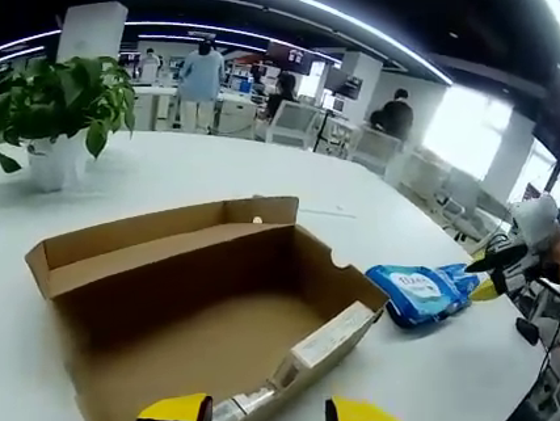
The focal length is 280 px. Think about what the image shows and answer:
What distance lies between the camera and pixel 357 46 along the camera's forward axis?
482.7cm

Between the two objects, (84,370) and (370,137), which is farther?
(370,137)

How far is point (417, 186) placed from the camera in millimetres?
4125

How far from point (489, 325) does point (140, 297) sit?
0.637 m

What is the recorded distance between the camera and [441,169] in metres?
3.830

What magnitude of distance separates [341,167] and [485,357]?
911 mm

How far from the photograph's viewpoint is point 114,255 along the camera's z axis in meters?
0.292

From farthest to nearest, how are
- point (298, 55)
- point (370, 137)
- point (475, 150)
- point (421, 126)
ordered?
point (421, 126) → point (475, 150) → point (298, 55) → point (370, 137)

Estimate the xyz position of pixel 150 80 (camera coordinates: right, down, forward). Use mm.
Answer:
(-2315, -2553, 4361)

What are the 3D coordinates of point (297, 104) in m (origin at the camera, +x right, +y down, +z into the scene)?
(0.166, -1.029, 2.520)

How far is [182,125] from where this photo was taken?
8.748ft

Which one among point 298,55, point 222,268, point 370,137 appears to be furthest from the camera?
point 298,55

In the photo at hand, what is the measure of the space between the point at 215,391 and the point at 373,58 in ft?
20.528

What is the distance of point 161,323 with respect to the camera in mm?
258

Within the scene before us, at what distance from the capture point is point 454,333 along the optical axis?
0.376 metres

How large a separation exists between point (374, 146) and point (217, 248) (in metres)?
2.646

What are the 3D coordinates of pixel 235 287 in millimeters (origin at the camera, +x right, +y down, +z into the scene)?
(-54, 93, 324)

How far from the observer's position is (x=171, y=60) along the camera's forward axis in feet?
15.681

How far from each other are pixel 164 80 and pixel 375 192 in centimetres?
484.9

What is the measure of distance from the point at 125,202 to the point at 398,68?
617.4 centimetres

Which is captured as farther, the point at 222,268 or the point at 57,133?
the point at 57,133

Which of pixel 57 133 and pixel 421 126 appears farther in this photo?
pixel 421 126

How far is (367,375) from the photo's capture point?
0.267m
